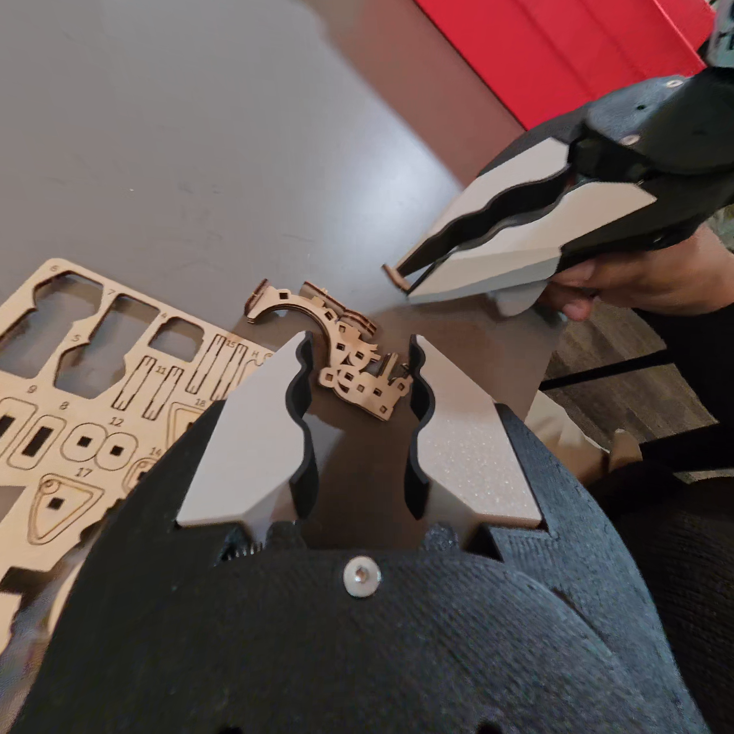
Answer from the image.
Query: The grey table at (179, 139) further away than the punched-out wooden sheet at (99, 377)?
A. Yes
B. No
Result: A
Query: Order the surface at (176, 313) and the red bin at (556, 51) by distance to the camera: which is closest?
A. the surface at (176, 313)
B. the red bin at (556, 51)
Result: A
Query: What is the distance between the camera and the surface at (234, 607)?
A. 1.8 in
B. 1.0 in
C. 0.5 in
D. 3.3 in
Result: A
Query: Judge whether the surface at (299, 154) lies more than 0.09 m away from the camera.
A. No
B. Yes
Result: B
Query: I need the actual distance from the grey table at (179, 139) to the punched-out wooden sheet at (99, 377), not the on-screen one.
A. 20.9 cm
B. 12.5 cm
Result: B
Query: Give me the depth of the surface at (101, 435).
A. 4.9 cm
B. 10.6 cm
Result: B
